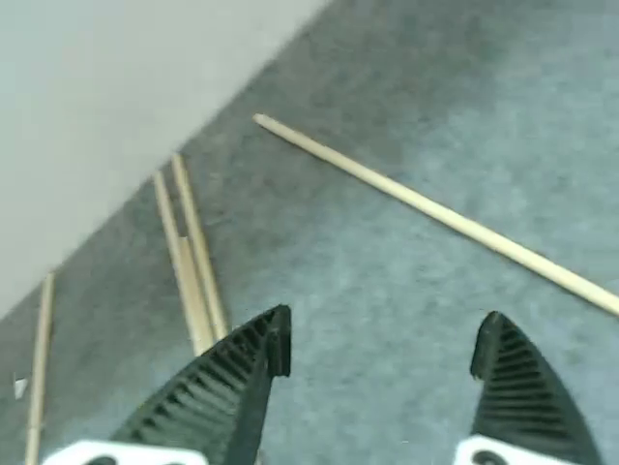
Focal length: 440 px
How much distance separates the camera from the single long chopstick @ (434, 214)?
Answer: About 19.9cm
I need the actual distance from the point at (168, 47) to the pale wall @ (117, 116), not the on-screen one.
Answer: About 5.6cm
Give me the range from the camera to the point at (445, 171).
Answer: About 20.1cm
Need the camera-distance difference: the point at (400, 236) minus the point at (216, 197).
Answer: About -6.9cm
